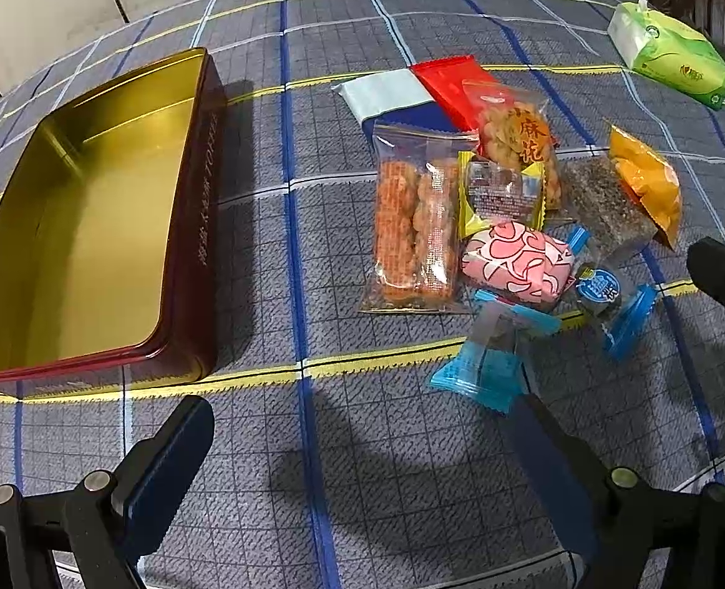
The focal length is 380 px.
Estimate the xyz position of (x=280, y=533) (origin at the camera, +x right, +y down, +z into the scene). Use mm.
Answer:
(-35, 102, 139)

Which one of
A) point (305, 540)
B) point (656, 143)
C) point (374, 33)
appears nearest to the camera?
point (305, 540)

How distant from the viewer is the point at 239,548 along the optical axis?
135mm

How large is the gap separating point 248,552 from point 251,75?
0.335 metres

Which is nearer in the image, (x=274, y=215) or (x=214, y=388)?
(x=214, y=388)

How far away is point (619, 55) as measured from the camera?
287 mm

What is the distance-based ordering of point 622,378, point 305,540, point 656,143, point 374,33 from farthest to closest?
point 374,33, point 656,143, point 622,378, point 305,540

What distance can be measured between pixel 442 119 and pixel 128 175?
228 millimetres

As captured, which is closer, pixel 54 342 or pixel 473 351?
pixel 473 351

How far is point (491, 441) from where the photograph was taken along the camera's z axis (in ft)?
0.504

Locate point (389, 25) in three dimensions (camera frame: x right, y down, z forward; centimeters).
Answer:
(2.6, -25.8, 30.2)

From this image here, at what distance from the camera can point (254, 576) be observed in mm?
128

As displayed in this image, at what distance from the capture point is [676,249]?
0.187 m

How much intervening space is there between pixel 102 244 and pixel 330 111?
18.3 centimetres

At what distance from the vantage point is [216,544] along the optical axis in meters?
0.136

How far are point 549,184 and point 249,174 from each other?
179 mm

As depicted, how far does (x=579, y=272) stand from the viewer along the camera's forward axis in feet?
0.556

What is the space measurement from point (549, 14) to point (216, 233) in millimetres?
437

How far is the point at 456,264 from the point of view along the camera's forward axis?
0.170 meters

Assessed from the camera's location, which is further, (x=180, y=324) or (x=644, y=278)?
(x=644, y=278)

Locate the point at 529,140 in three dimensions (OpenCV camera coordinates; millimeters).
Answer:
(94, -87, 190)

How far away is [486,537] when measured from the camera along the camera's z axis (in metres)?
0.133

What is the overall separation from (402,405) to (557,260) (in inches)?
3.83
